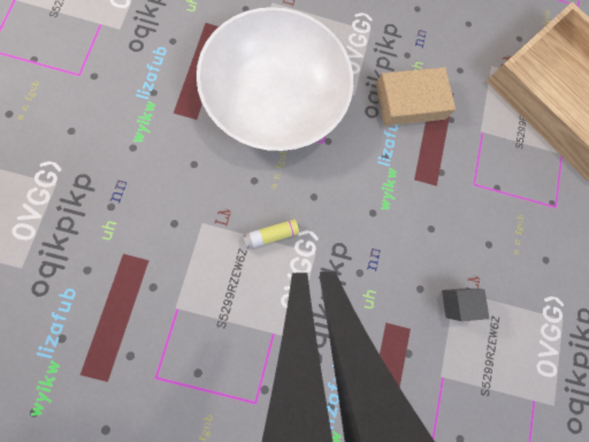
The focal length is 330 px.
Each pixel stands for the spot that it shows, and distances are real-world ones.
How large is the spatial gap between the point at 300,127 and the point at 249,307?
178 millimetres

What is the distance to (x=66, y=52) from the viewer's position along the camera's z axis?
32.6 cm

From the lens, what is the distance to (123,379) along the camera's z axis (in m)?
0.280

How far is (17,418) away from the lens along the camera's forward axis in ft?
0.884

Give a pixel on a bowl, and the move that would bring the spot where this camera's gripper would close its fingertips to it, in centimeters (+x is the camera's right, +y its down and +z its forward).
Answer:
(275, 78), offset (-2.7, -16.7, 18.9)

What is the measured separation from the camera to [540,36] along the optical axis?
1.105 feet

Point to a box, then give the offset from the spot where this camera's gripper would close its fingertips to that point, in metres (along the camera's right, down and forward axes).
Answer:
[414,96], offset (0.109, -0.146, 0.179)

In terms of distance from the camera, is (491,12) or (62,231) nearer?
(62,231)

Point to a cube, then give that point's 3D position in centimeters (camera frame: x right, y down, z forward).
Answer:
(465, 304), at (14.8, 7.2, 28.7)

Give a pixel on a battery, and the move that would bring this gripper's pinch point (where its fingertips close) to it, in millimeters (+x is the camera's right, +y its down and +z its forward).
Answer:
(270, 234), offset (-29, -12, 152)

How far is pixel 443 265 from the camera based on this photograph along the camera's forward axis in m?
0.318

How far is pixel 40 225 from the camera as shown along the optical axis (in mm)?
296

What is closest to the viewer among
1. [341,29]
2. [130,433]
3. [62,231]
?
[130,433]

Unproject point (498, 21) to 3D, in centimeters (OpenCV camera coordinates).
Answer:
(22.8, -22.3, 37.1)

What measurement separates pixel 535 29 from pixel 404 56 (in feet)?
0.525

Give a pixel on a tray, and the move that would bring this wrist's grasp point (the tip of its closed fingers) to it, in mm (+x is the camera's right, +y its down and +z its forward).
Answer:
(557, 81), offset (277, -176, 215)

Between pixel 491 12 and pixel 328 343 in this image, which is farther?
pixel 491 12

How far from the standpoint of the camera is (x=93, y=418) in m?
0.274

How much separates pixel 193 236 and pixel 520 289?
316 millimetres

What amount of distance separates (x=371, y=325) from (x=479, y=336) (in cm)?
10.3

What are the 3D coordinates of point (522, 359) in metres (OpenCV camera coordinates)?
(0.213, 0.129, 0.309)

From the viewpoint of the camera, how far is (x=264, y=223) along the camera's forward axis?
1.023 ft
